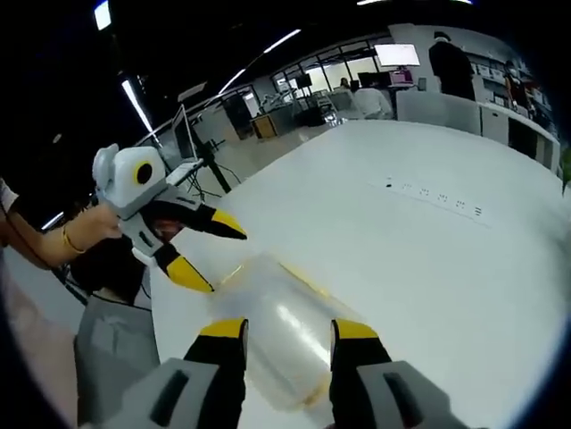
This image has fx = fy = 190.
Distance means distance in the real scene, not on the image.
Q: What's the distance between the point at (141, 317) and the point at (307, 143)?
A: 89.7 cm
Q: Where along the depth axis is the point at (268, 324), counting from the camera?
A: 24.1 cm
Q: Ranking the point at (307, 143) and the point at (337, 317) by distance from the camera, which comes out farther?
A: the point at (307, 143)
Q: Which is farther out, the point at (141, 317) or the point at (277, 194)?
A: the point at (277, 194)
